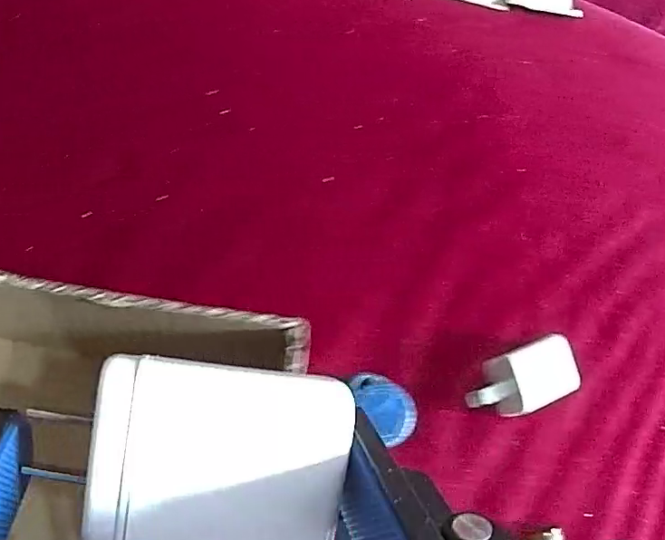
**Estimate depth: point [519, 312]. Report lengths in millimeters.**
Point [519, 312] lies at roughly 255 millimeters from the camera.

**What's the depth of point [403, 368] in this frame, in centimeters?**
In camera coordinates, point [403, 368] has a depth of 23 centimeters.

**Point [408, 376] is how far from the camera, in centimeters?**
The estimated depth of point [408, 376] from the camera is 23 centimeters.

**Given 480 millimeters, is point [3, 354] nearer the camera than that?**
yes

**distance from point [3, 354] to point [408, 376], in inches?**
Going straight from point [3, 354] to point [408, 376] covers 7 inches.

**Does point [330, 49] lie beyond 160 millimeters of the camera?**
yes

